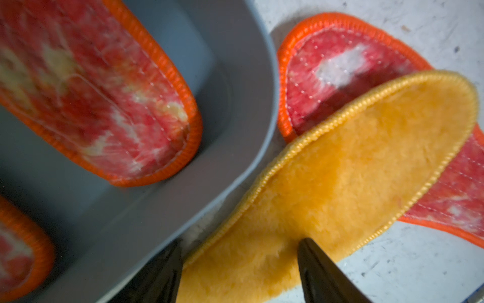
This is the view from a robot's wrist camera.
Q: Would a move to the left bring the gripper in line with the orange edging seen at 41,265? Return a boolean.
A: True
